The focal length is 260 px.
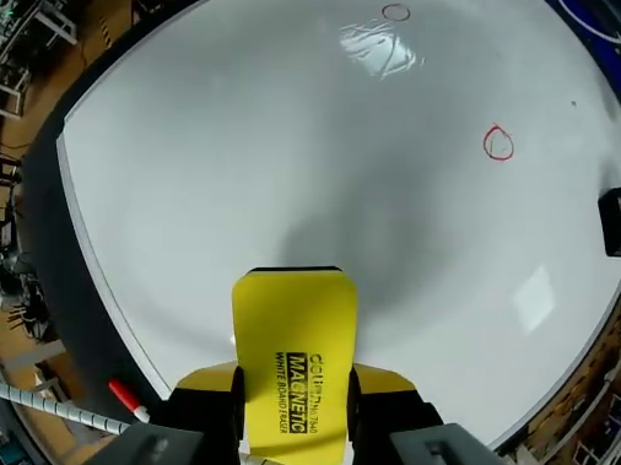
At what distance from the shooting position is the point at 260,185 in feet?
0.559

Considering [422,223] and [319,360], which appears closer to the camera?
[319,360]

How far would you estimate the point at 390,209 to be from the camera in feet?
0.542

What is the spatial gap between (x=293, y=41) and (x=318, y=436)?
26.7 cm

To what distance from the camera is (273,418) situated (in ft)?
0.279

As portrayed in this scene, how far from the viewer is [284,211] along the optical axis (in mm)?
168

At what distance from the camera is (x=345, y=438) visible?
8.5 centimetres

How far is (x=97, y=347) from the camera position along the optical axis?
17.3 centimetres

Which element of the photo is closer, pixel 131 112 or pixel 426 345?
pixel 426 345

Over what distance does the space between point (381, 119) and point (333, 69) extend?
0.185 feet

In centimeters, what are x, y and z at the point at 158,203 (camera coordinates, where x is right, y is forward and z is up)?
(-11.5, 17.4, 2.5)

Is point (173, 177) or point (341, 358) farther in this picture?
point (173, 177)

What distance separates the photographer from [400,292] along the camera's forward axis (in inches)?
6.37

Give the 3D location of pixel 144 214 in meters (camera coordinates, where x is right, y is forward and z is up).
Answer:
(-0.130, 0.174, 0.017)

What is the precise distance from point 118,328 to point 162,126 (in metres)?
0.179

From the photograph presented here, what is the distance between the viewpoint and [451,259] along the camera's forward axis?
16.1cm

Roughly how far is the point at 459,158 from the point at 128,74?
12.72 inches

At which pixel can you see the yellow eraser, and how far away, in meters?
[296,324], 0.088 meters
